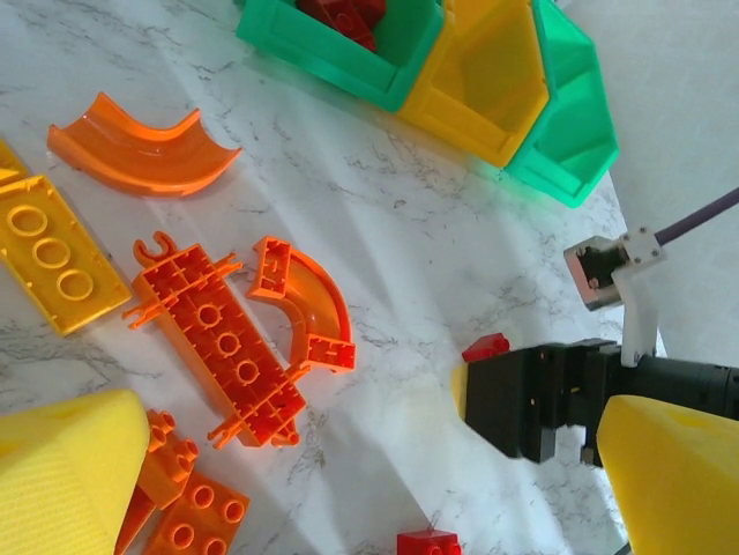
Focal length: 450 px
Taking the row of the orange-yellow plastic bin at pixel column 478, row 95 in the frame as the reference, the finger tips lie below it.
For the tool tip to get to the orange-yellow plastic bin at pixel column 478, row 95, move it 3.8 in to the right, 0.4 in up and 15.2 in forward.
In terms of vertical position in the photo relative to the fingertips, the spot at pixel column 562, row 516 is further down.
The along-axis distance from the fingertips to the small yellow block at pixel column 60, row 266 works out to 3.7 in.
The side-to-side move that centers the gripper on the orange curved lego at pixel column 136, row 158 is 4.6 in to the left.
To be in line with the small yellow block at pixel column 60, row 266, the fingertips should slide 5.2 in to the left.
